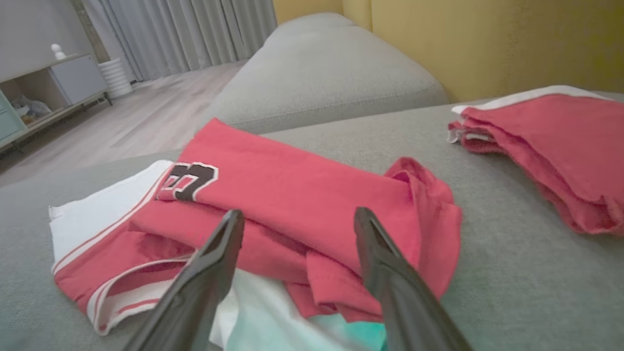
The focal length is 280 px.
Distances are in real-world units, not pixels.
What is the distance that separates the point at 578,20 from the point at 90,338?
679 millimetres

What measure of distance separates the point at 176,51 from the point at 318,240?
4036 mm

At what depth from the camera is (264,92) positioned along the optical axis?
642 millimetres

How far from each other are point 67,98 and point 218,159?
2.846 m

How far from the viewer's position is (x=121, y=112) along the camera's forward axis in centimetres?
234.2

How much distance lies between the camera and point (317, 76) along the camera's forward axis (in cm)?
66.1

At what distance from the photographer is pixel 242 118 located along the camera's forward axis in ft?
1.953

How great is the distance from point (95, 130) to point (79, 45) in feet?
4.557

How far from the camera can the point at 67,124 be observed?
7.788ft

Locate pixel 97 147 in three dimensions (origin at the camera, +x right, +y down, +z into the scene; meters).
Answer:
(-1.358, -0.184, 1.684)

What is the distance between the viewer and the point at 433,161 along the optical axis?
251 mm

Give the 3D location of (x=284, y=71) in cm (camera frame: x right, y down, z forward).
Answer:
(-7.3, -27.5, 75.4)

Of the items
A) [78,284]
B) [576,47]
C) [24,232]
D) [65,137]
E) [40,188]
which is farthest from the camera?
[65,137]

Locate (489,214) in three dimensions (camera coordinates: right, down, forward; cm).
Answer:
(11.8, 2.6, 18.9)

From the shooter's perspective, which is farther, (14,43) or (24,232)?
(14,43)

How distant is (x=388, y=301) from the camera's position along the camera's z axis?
0.073 metres

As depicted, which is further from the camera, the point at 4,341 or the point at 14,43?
the point at 14,43

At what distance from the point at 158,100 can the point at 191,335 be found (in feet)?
9.326

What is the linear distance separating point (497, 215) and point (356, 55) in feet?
2.251

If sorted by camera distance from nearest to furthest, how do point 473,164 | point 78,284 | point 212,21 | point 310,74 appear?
point 78,284, point 473,164, point 310,74, point 212,21

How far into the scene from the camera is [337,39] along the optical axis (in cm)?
104.7

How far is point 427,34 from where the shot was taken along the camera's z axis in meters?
0.744

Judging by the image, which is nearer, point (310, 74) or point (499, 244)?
point (499, 244)
